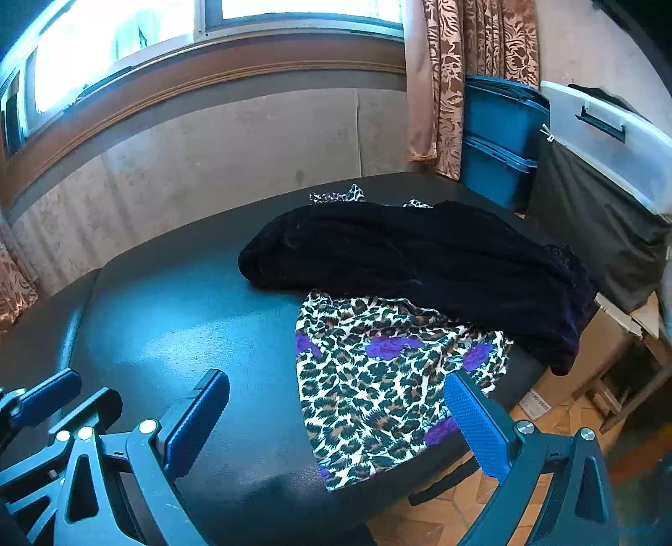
Operator: Work out how far the spot at (412, 209) is from the camera's viewpoint. [millimetres]
Robot: 292 mm
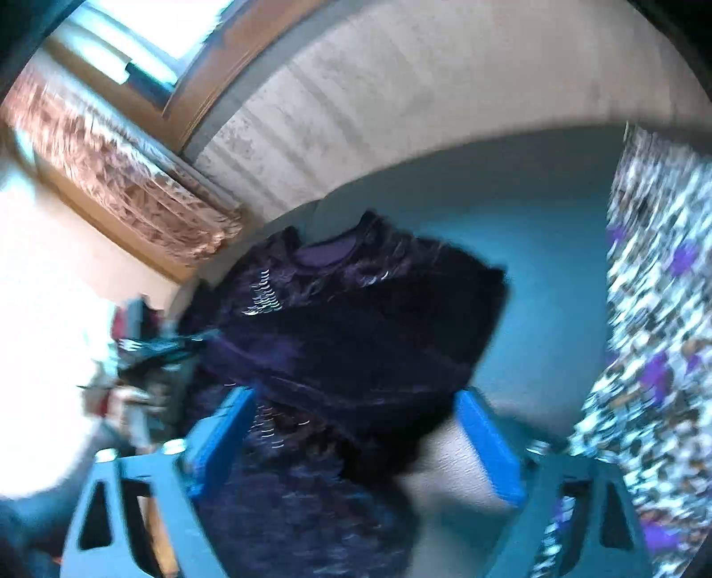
Operator: Work out how far the spot at (420, 427) is from the camera's viewpoint. [millimetres]
Robot: 184 mm
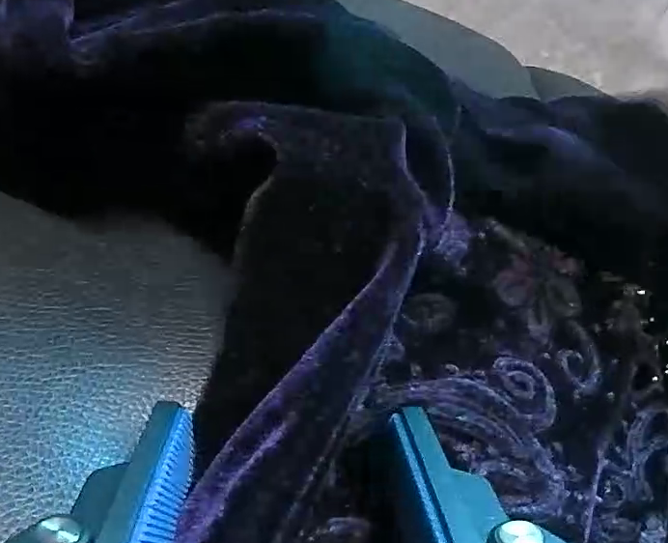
Operator: Work out how far the spot at (45, 309) is from the camera's viewpoint. [millimetres]
Robot: 152 mm
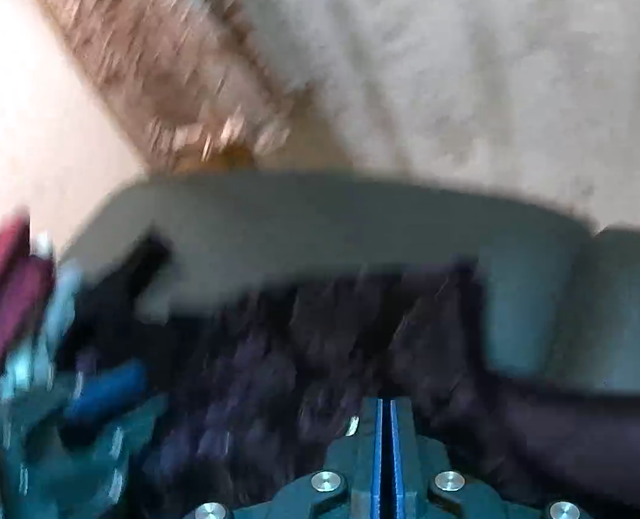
Operator: Work out how far the spot at (372, 513) is from the camera's viewpoint. [millimetres]
Robot: 63 mm
